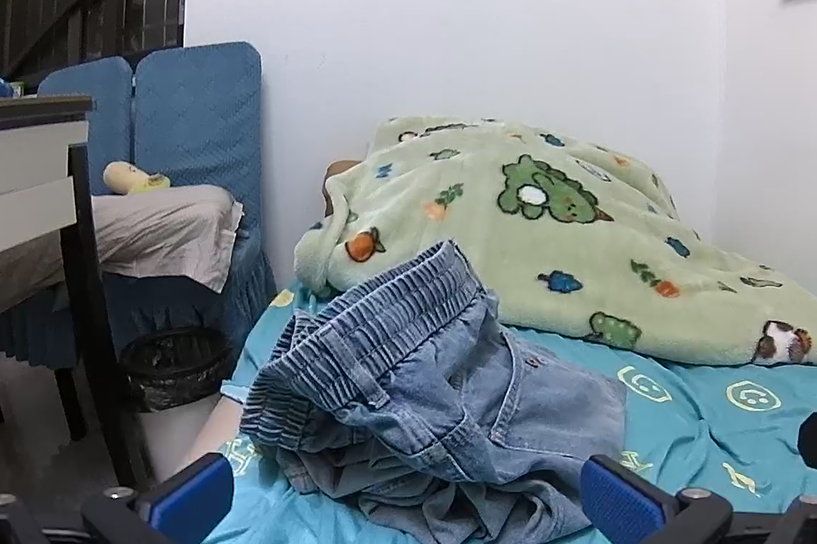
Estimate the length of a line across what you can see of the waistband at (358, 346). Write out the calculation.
Real span ≈ 20.0 cm
Edges: (244, 410), (478, 280)
Span in pixels = √((478 - 244)² + (410 - 280)²) = 268 px
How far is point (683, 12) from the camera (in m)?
1.082
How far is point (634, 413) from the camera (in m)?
0.519
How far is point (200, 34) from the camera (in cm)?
115.3
